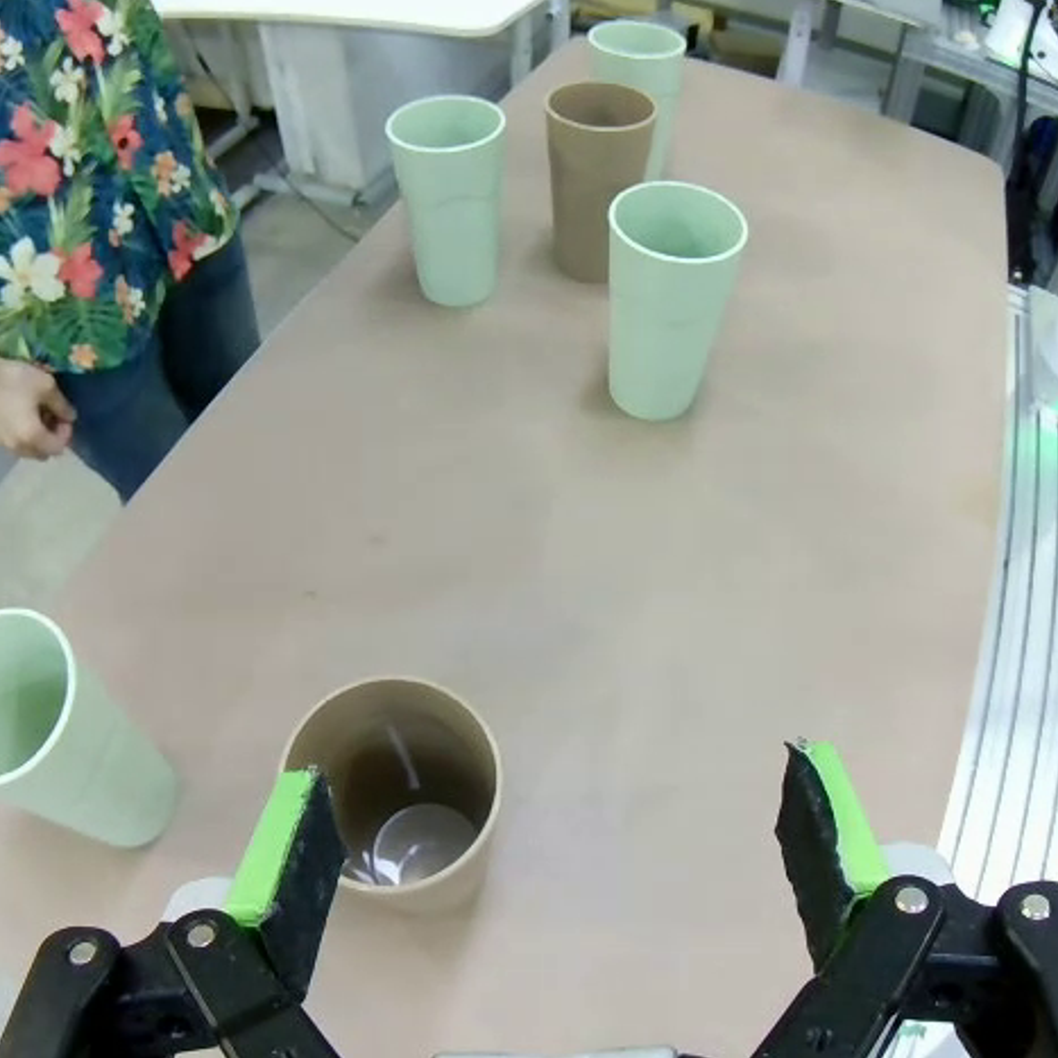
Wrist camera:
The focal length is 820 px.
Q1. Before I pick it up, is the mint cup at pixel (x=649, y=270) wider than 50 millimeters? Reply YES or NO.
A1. YES.

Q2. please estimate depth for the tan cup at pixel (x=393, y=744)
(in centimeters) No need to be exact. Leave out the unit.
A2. 37

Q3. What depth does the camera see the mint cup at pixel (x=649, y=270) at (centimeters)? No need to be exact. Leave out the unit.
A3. 47

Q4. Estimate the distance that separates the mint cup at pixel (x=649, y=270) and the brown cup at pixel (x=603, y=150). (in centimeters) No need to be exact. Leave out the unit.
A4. 16

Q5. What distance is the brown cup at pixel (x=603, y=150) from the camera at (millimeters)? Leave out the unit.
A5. 564

